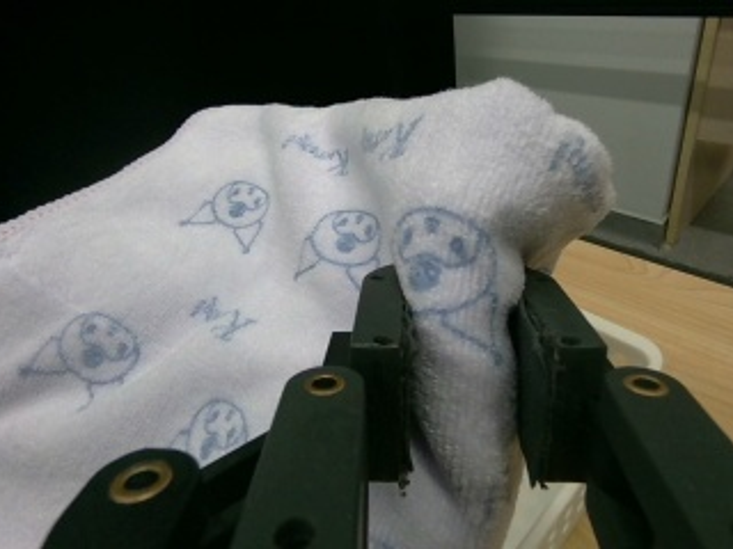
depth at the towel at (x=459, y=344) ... 8.5 cm.
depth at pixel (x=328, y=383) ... 7.3 cm.
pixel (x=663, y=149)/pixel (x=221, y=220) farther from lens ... Pixel (x=663, y=149).
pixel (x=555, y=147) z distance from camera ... 8.7 cm.
